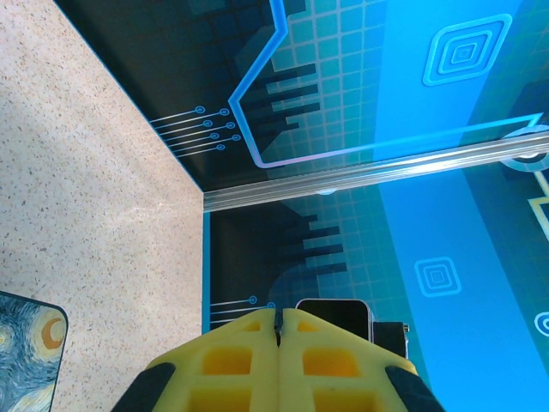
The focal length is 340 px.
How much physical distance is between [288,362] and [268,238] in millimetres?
727

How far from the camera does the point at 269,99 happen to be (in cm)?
59.5

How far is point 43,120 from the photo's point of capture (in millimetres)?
341

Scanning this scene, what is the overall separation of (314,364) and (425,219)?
732mm

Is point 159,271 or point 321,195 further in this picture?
point 321,195

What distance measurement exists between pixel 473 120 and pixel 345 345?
756mm

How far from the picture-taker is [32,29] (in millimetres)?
348

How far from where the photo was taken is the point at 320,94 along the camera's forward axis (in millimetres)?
597

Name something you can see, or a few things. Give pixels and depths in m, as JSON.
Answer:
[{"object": "blue patterned wall", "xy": [446, 129], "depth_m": 0.700}]

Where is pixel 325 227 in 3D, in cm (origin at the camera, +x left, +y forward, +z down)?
(-11.7, 76.9, 4.9)

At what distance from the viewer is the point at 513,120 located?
690mm

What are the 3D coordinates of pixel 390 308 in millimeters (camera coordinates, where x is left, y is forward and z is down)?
(-231, 661, 204)

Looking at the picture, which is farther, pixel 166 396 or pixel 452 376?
pixel 452 376

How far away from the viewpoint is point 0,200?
28.1cm

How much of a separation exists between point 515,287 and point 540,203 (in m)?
0.20

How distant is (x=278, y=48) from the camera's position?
0.51 m

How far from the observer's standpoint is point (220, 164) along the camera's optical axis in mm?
748

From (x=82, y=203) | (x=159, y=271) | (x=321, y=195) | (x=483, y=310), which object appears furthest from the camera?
(x=321, y=195)
